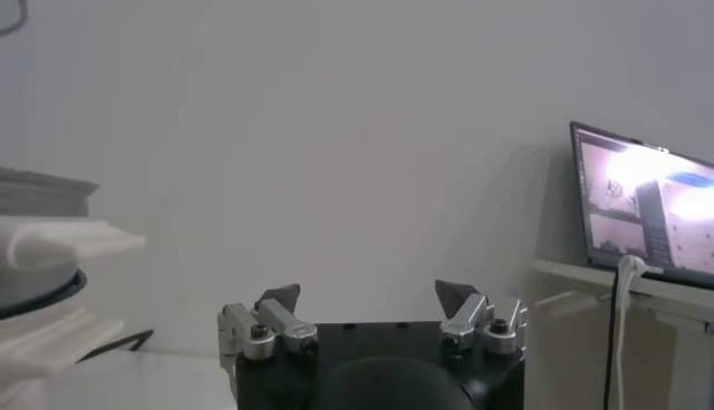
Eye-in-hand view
Say the depth of the surface at (225, 269).
Answer: 55.1cm
what is distance of the surface at (198, 349) to the camera
Answer: 53.6cm
Determine whether the surface at (336, 271) or the surface at (552, 62) is closer to the camera.
Answer: the surface at (336, 271)
Of the surface at (181, 130) and the surface at (413, 108), which lies nearer to the camera?
Answer: the surface at (181, 130)
Can you tell how far the surface at (589, 337) is from the camera?
Answer: 63.3cm
Could you work out the distance between the surface at (552, 62) and the surface at (336, 271)?
Answer: 56.8cm
